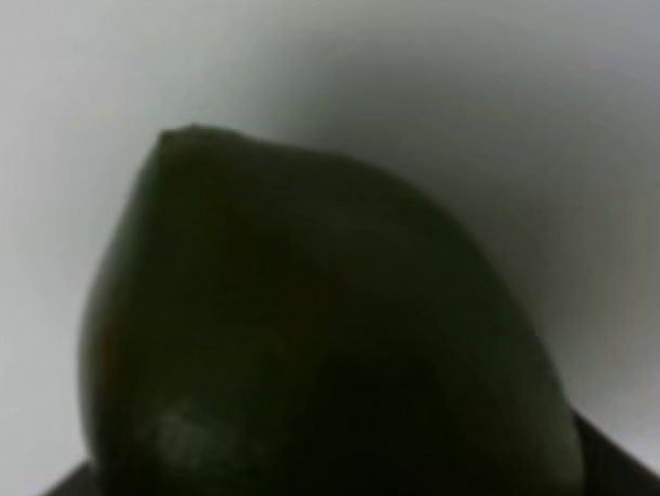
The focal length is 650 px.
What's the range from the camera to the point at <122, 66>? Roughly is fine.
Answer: ~11 centimeters.
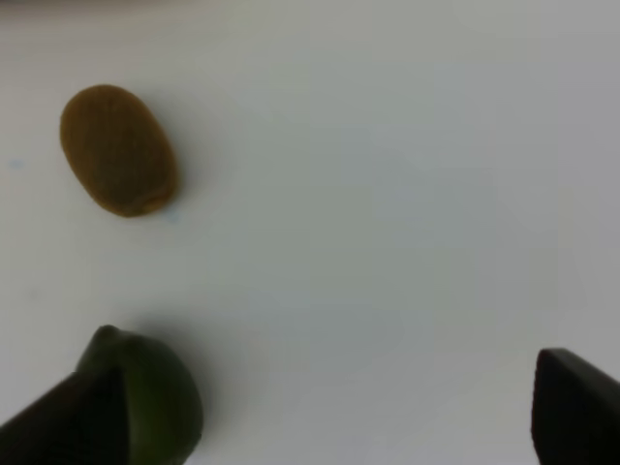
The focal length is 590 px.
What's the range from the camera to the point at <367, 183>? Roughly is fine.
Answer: ~36 centimeters.
